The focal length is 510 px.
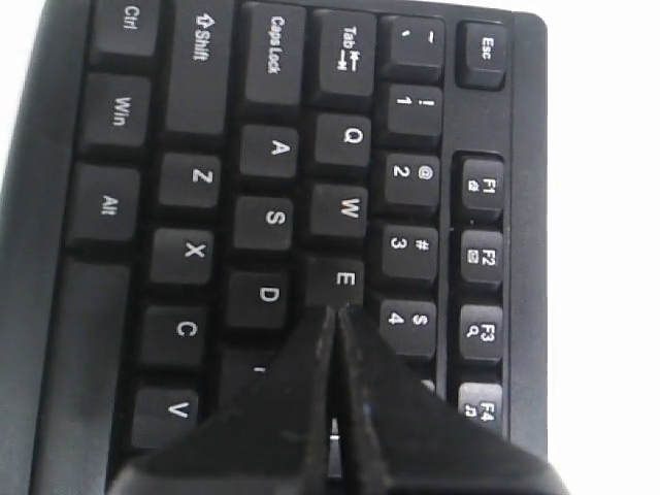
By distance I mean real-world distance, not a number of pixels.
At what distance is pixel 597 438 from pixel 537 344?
0.043m

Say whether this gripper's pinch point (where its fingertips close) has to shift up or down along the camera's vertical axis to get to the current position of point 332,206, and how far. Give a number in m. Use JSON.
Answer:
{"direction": "up", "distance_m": 0.039}

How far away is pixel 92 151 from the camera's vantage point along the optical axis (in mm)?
127

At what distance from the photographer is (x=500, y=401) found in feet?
0.417

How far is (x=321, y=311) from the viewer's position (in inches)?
4.40

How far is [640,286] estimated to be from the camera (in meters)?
0.158

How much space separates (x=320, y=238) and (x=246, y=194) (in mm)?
22

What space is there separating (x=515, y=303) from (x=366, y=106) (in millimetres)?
65

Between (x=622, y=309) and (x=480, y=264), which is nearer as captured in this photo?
(x=480, y=264)

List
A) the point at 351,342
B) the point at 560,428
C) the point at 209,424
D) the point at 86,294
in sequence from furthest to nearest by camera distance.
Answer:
the point at 560,428 > the point at 86,294 > the point at 351,342 > the point at 209,424

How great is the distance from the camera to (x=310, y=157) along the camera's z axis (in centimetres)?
13.1

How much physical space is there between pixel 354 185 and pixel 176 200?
1.76 inches

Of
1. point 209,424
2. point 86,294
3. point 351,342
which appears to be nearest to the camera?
point 209,424

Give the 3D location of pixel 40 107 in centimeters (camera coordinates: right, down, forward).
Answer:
(-7.3, -3.0, 13.1)

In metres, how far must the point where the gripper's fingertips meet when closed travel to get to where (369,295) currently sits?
0.021

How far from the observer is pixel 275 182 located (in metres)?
0.130

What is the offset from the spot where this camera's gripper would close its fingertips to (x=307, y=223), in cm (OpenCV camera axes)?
(-0.7, -3.5, 0.9)

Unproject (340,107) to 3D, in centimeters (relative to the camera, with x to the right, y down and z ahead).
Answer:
(0.3, -3.2, 13.5)

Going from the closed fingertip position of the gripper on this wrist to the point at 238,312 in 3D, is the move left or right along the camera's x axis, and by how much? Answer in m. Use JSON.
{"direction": "left", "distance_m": 0.024}

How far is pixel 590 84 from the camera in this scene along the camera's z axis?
0.534ft

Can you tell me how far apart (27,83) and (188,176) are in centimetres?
5.1

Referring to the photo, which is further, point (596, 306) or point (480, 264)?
point (596, 306)

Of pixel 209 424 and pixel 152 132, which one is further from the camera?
pixel 152 132

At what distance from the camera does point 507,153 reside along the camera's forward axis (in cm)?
13.9

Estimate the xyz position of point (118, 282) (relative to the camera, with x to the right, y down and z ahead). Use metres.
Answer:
(-0.051, 0.013, 0.123)

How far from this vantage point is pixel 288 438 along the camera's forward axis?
0.063 m

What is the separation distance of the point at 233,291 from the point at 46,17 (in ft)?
0.289
